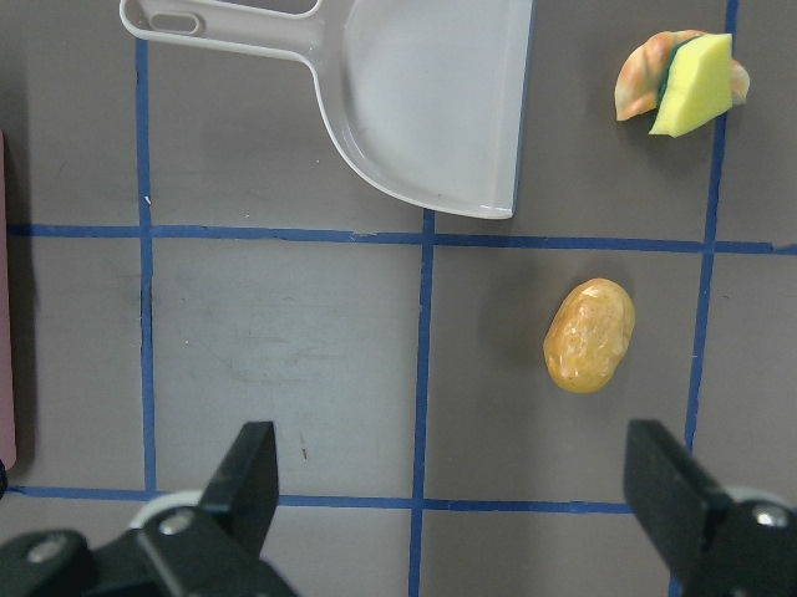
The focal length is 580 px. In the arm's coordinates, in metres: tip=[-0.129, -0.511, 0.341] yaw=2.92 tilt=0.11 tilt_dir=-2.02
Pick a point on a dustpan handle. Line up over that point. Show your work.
Dustpan handle: pixel (206, 24)
Spot straight below the gripper: (421, 303)
Error right in the image ≈ -0.151 m
Error up in the image ≈ 0.206 m
Image right, in the arm's axes = (cos(yaw), sin(yaw)) = (cos(2.92), sin(2.92)) = (-0.976, 0.220)
Image up, in the arm's axes = (-sin(yaw), cos(yaw)) = (-0.220, -0.976)
Move = error right · image right + error up · image up = -0.151 · (-0.976, 0.220) + 0.206 · (-0.220, -0.976) = (0.102, -0.234) m
New position = tip + move = (-0.129, -0.511) + (0.102, -0.234) = (-0.027, -0.745) m
Length of the move = √(0.102² + (-0.234)²) = 0.255 m
Lined up to begin with (within 0.02 m)? 0.255 ≥ 0.02, so no
